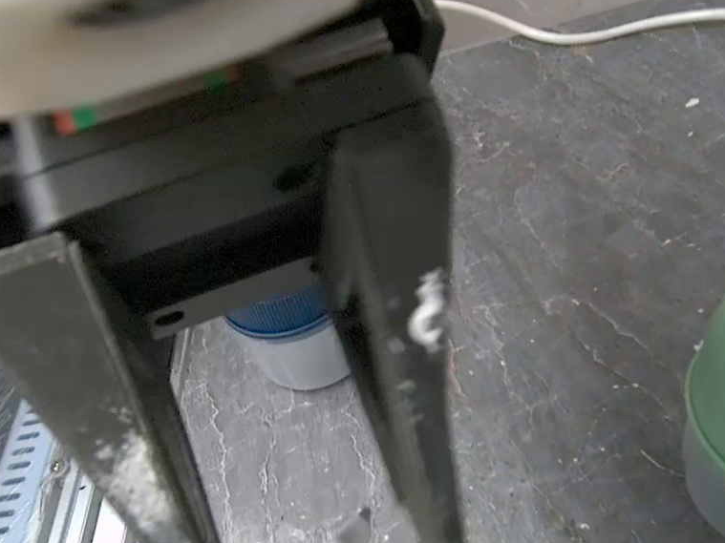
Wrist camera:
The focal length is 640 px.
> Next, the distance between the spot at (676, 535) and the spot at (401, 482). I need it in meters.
About 0.220 m.
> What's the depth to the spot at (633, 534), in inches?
11.7 in or so.
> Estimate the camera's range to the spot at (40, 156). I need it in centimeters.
Roughly 10.7 cm from the viewpoint.
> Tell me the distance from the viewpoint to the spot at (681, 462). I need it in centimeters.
31.6 cm, roughly.
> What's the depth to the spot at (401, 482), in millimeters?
136 mm from the camera.
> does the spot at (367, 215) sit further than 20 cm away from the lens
No
